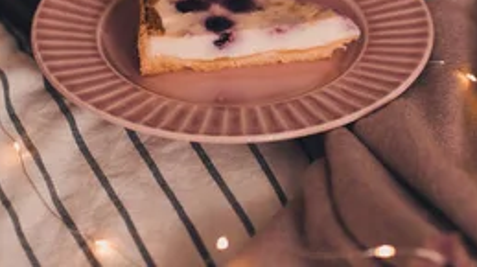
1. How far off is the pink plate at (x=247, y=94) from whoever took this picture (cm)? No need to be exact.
90
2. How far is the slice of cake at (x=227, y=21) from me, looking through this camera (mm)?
920
